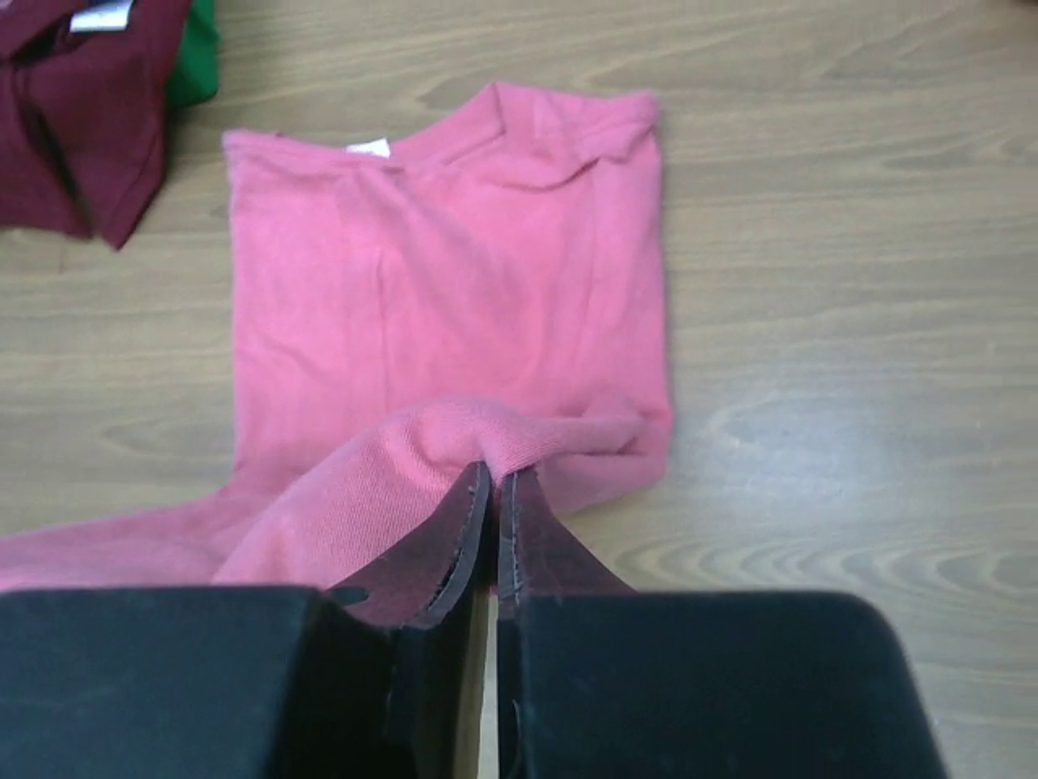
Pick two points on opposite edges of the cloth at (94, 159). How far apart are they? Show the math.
True size ≈ 12.3 cm
Edges: (94, 33), (94, 229)
Apparent size = 229 - 33 = 196 px
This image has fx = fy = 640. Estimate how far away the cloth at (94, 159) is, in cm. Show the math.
Distance = focal length * true size / apparent size = 640 * 12.3 / 196 = 40.2 cm
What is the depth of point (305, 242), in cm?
40.0
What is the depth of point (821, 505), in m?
0.311
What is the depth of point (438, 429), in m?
0.149
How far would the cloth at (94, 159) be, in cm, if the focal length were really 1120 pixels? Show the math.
Distance = focal length * true size / apparent size = 1120 * 12.3 / 196 = 70.3 cm
